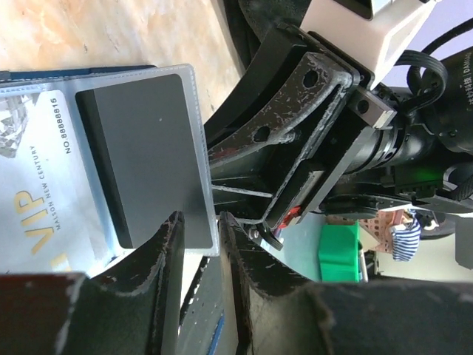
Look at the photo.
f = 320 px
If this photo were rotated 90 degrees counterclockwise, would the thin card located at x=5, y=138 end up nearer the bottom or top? bottom
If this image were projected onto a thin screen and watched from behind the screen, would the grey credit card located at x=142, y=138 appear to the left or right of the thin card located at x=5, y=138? left
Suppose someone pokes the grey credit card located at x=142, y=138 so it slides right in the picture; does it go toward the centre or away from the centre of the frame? toward the centre
